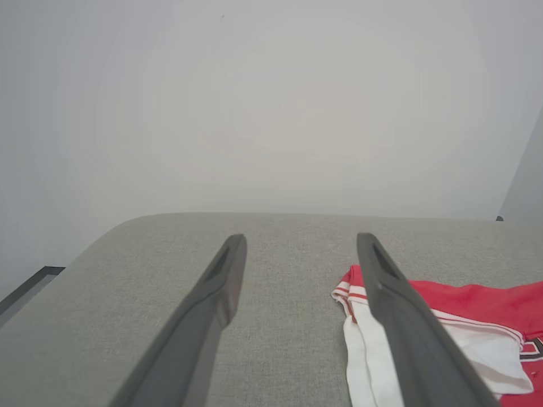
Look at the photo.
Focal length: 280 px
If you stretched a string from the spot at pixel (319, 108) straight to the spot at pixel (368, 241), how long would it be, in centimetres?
61.7 centimetres.
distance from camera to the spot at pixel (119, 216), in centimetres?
86.1 centimetres.
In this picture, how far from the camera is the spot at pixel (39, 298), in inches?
14.0 inches.
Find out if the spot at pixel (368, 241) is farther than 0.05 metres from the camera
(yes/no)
Yes.
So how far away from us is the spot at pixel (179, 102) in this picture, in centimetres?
68.3 centimetres.
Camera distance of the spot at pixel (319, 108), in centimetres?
65.7 centimetres.
